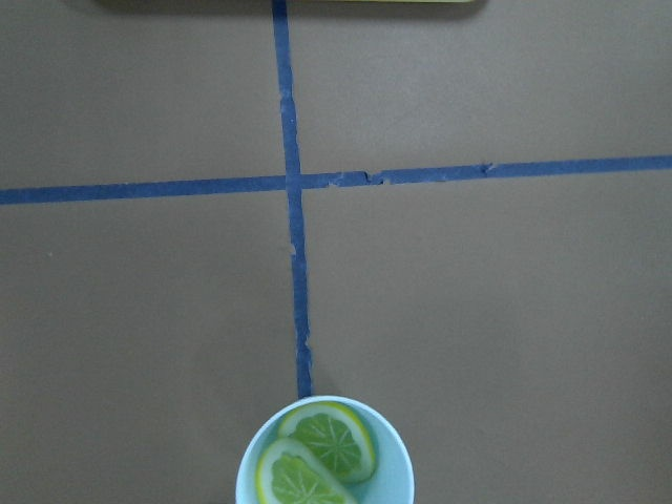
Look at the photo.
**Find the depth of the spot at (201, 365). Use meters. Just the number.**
0.293

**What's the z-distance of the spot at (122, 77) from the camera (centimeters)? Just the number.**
31.6

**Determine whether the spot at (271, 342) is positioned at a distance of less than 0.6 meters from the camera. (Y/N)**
Y

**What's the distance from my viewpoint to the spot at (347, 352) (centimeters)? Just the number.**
30.0

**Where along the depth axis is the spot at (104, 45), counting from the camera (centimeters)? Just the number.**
31.9

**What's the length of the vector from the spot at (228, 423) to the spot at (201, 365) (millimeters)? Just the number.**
38

